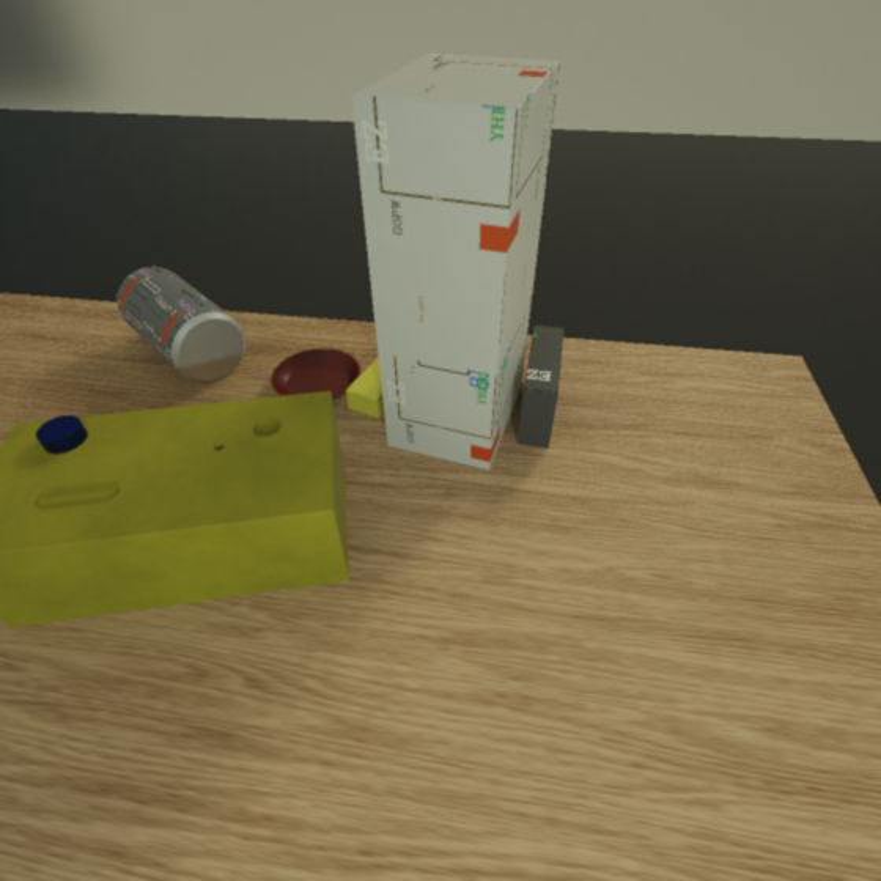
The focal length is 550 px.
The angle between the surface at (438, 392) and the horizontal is 90 deg.
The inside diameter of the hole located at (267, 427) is 0.02m.
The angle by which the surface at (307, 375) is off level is 1 deg.
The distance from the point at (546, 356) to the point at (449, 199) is 0.17m.
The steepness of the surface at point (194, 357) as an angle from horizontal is 90 deg.
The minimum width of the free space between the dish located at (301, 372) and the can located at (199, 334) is 0.04m.
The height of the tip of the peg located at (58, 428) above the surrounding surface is 0.01m.
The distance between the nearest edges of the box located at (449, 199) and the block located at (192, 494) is 0.04m.
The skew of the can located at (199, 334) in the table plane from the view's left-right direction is 46 deg.
